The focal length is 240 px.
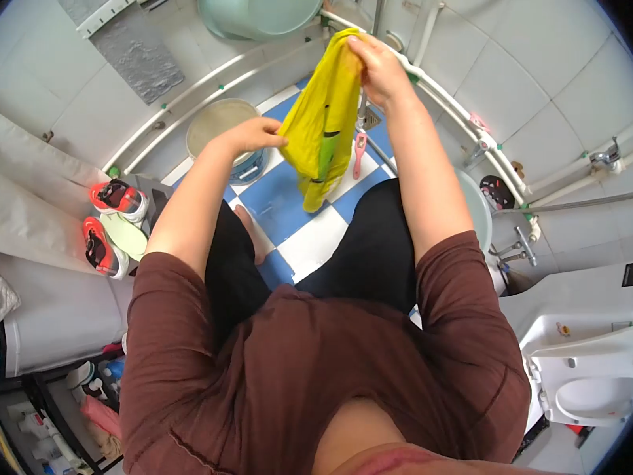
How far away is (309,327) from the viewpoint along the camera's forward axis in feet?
0.939

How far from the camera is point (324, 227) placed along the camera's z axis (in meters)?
0.857

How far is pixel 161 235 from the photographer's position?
0.268m

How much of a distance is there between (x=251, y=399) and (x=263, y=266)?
662 mm

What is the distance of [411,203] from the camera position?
0.333m

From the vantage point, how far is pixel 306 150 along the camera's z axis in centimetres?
44.3

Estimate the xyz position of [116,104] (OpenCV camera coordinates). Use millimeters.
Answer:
(-692, -468, 535)

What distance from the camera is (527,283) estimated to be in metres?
0.605

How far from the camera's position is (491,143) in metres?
0.522

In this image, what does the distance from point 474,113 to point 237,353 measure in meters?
0.786

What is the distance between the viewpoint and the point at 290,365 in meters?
0.228

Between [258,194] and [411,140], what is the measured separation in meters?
0.726

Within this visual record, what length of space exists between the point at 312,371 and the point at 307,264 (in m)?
0.630

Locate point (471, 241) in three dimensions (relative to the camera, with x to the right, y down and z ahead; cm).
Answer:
(21.7, 0.6, 29.2)

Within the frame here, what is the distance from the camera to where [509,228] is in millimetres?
649

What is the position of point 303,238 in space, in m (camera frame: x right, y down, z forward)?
(-0.046, 0.003, 0.844)
